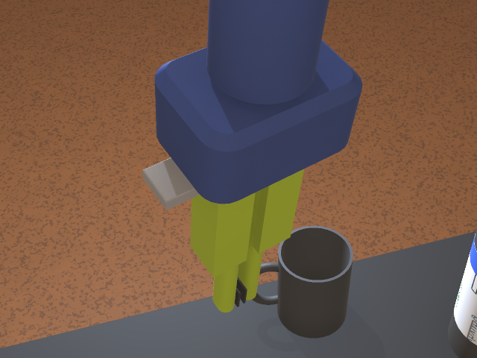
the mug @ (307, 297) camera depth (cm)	79
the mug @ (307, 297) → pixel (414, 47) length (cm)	172
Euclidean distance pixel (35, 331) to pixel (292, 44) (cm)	146
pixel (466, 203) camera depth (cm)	184
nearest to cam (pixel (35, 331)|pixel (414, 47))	pixel (35, 331)
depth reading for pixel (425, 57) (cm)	230
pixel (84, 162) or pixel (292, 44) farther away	pixel (84, 162)
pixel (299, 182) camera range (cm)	35
